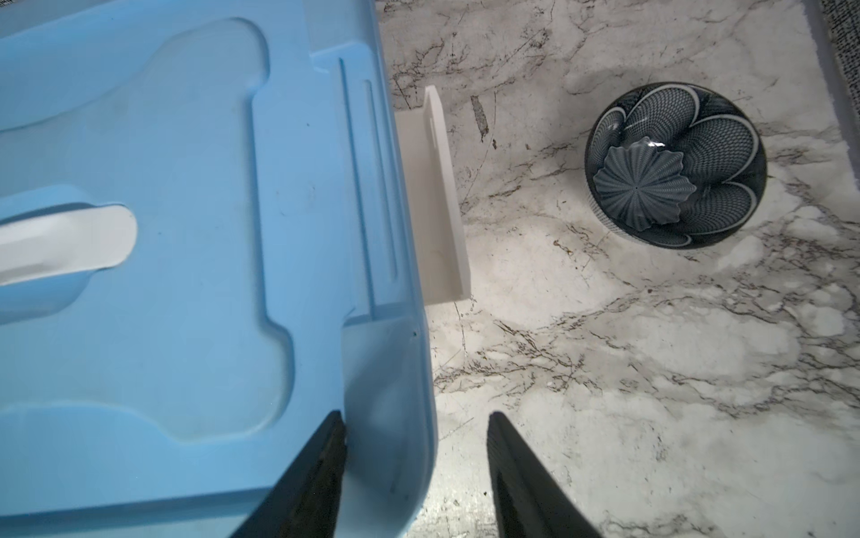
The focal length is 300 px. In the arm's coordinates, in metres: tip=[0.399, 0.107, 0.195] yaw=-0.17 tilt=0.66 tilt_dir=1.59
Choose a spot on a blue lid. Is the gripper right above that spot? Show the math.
Blue lid: at (204, 113)
Where the gripper would land: (413, 430)
Gap right in the image ≈ -0.090 m
Gap up in the image ≈ 0.113 m
Image right, in the arm's axes = (cos(yaw), sin(yaw)) = (cos(-0.17), sin(-0.17)) = (0.986, -0.169)
Image up, in the arm's axes = (-sin(yaw), cos(yaw)) = (0.169, 0.986)
Move = gap right × image right + gap up × image up = -0.090 × (0.986, -0.169) + 0.113 × (0.169, 0.986) = (-0.070, 0.127) m
Target = tip + move = (0.399, 0.107) + (-0.070, 0.127) = (0.329, 0.234) m
Length of the move = √((-0.070)² + 0.127²) = 0.145 m
Lined up (within 0.02 m)? 0.145 ≥ 0.02, so no
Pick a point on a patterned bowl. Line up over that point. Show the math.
Patterned bowl: at (676, 163)
Where the gripper would land: (413, 430)
Gap right in the image ≈ 0.194 m
Gap up in the image ≈ 0.146 m
Image right, in the arm's axes = (cos(yaw), sin(yaw)) = (cos(-0.17), sin(-0.17)) = (0.986, -0.169)
Image up, in the arm's axes = (-sin(yaw), cos(yaw)) = (0.169, 0.986)
Move = gap right × image right + gap up × image up = 0.194 × (0.986, -0.169) + 0.146 × (0.169, 0.986) = (0.216, 0.111) m
Target = tip + move = (0.399, 0.107) + (0.216, 0.111) = (0.615, 0.218) m
Length of the move = √(0.216² + 0.111²) = 0.243 m
Already lined up (within 0.02 m)? 0.243 ≥ 0.02, so no
